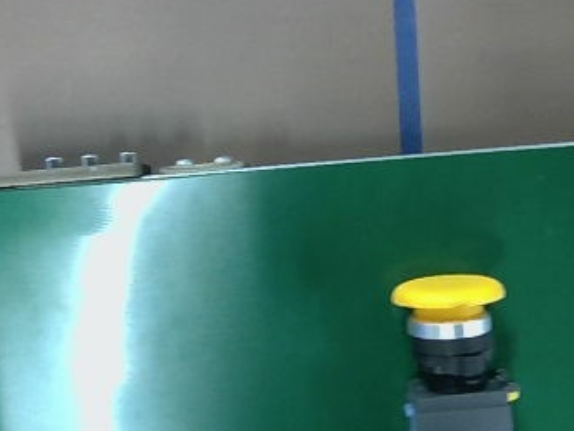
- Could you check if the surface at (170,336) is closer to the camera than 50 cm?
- Yes
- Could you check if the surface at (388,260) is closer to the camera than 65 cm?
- Yes
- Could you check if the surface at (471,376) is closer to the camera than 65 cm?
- Yes
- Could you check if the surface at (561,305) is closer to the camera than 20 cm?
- No
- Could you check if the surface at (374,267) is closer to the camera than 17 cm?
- No
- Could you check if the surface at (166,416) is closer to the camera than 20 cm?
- No
